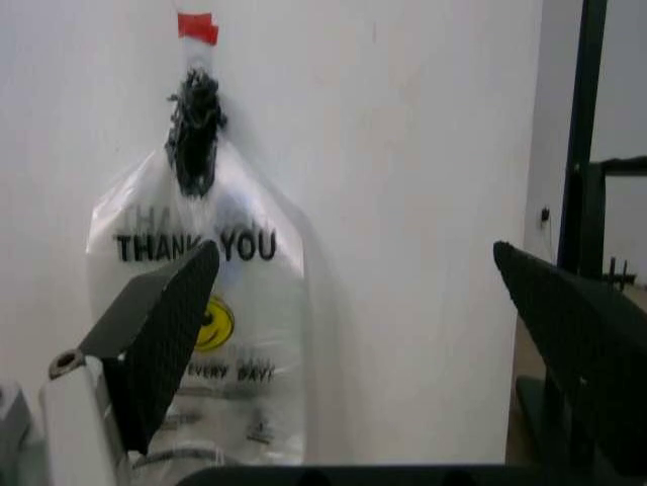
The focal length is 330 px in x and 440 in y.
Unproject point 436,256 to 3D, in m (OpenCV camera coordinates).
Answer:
(0.174, 0.012, 0.494)

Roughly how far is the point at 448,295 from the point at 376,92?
0.251m

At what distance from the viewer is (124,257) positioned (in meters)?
0.472

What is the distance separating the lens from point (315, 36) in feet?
1.546

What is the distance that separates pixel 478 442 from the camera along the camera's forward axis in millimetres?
510

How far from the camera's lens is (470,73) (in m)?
0.466

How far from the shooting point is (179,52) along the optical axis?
0.482 metres

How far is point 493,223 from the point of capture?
19.08 inches

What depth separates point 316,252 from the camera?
496 millimetres

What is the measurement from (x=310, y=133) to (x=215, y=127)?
135mm

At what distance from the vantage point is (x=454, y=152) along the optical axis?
1.569ft

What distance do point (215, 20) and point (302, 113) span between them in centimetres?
16.2

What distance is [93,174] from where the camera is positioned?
1.644ft

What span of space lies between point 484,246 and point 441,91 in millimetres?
183

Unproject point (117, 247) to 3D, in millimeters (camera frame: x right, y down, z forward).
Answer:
(-293, 2, 471)

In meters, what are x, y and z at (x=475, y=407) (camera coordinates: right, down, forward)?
(0.240, 0.188, 0.506)

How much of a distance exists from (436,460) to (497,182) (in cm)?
33.6

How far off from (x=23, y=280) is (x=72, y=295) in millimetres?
82
